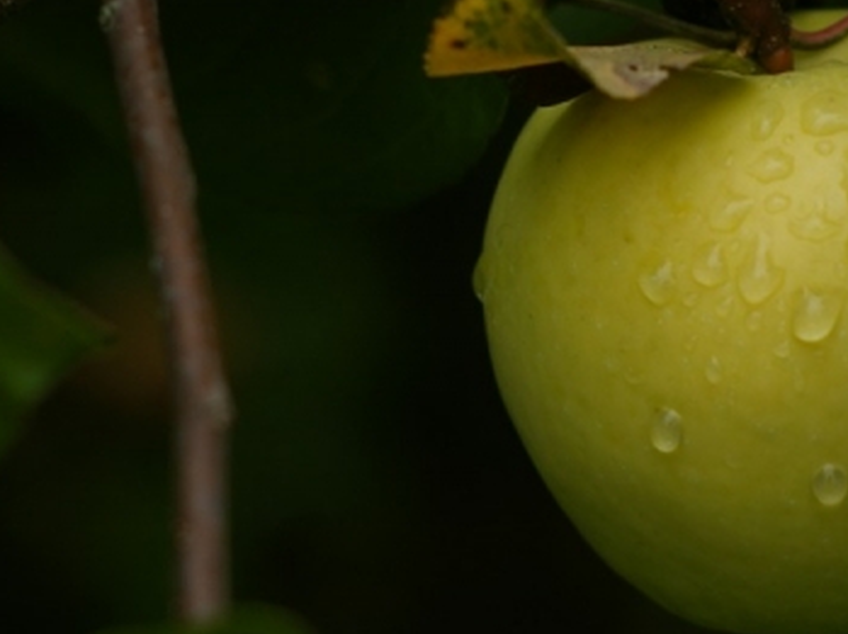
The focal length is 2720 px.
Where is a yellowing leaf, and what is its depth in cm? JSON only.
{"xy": [530, 40], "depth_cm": 32.0}
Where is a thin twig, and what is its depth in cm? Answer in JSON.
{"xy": [168, 231], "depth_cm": 27.9}
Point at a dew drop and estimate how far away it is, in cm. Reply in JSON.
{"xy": [832, 122], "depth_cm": 33.0}
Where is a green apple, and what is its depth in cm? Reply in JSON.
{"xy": [807, 324], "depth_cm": 32.2}
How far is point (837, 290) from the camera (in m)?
0.321
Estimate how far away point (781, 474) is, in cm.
32.8
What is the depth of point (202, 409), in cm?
26.4
